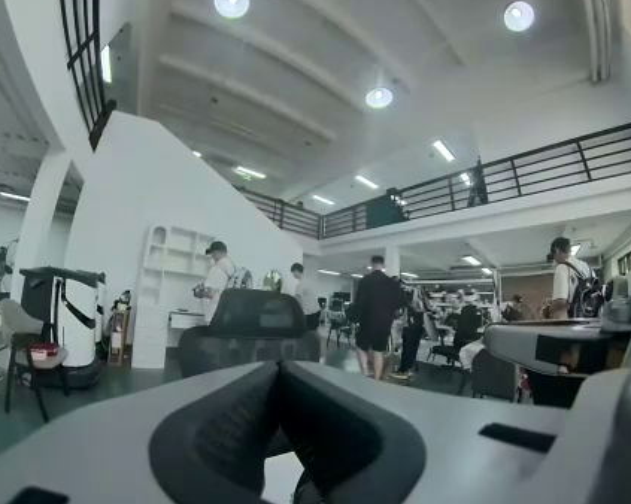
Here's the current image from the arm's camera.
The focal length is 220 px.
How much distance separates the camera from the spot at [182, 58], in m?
The camera is 4.086 m from the spot at [182, 58].
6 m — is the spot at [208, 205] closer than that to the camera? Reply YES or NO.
YES
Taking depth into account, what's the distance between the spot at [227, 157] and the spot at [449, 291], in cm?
~849.0 cm
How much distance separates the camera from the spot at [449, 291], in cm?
It's 443.3 cm away.
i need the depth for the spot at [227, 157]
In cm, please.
802.7 cm from the camera.
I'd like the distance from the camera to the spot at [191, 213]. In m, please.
3.355 m, roughly.
